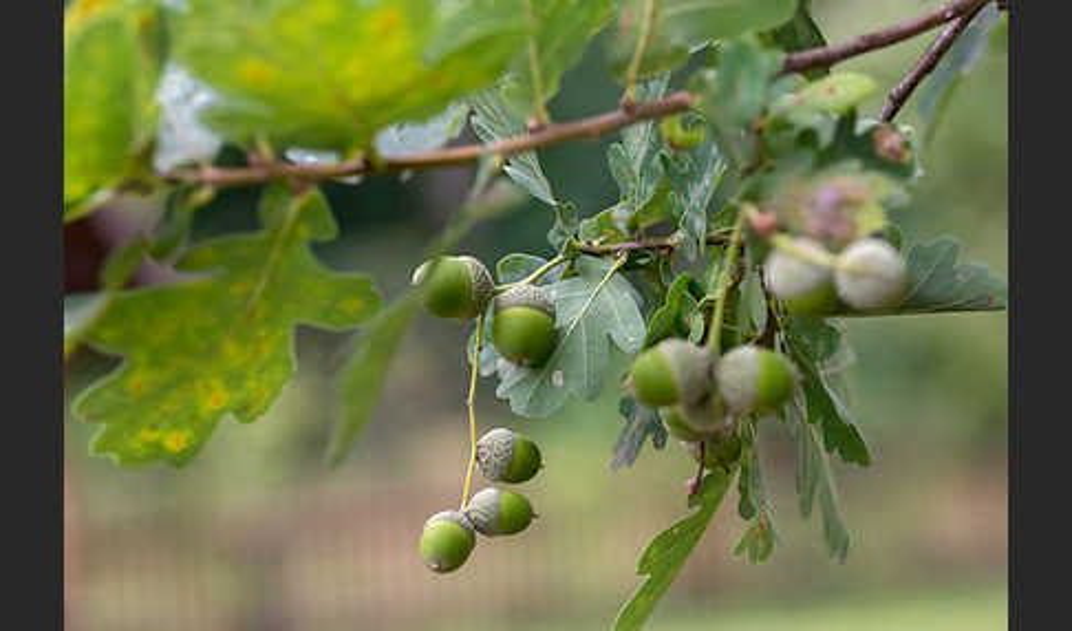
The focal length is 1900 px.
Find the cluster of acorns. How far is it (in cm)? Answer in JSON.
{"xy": [499, 444], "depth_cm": 53.1}
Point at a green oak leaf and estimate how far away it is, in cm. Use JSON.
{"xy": [217, 334], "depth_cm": 43.0}
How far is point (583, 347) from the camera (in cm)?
52.6
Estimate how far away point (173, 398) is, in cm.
44.0
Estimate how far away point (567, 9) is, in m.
0.447
